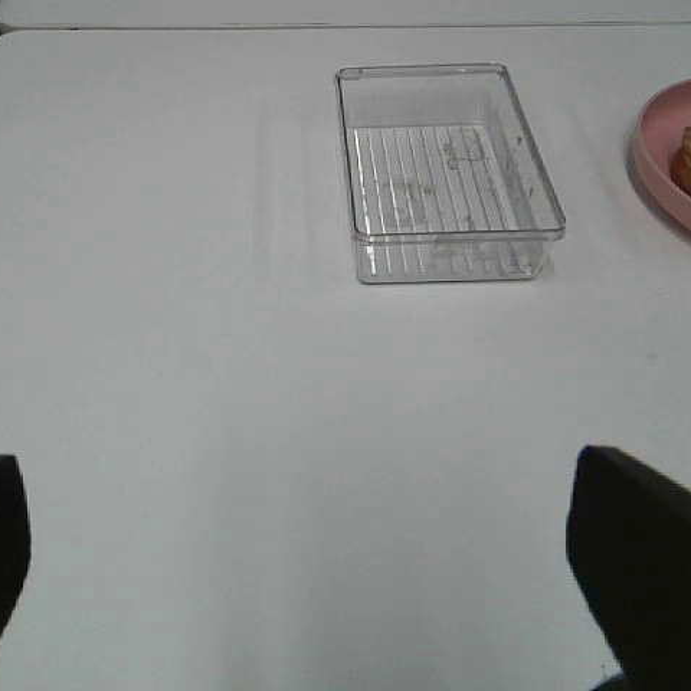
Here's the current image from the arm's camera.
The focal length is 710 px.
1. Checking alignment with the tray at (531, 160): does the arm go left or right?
right
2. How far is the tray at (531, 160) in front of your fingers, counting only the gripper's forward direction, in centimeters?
about 39.1 centimeters
